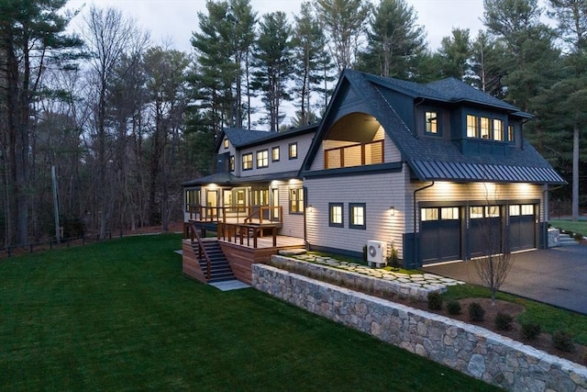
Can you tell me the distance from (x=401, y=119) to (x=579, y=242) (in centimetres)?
1061

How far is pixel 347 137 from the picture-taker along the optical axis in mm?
14125

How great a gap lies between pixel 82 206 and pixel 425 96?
2891 cm

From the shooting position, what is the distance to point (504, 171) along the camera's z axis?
12.3 m

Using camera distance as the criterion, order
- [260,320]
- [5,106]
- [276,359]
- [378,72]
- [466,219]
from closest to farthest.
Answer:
[276,359]
[260,320]
[466,219]
[5,106]
[378,72]

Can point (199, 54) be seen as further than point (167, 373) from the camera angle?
Yes

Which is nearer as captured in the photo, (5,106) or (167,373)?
(167,373)

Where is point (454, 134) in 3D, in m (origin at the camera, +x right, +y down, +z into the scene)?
(5.42, -2.07, 12.15)

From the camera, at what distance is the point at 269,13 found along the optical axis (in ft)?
112

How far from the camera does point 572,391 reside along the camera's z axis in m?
4.50

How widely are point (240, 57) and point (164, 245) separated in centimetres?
2077

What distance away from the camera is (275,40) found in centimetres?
3378

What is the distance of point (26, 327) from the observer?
335 inches

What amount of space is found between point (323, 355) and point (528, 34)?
3431 centimetres

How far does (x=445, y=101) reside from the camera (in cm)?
1165

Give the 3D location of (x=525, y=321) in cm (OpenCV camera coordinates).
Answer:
(399, 216, 621)

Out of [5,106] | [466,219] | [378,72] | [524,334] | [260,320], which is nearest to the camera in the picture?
[524,334]

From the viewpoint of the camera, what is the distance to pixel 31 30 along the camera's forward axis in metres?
20.3

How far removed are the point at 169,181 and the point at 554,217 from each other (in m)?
34.5

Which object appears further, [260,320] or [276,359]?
[260,320]

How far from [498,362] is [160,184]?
1297 inches

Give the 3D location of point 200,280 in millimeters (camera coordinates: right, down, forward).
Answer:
(-3506, 3178, 13578)

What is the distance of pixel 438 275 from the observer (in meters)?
9.58
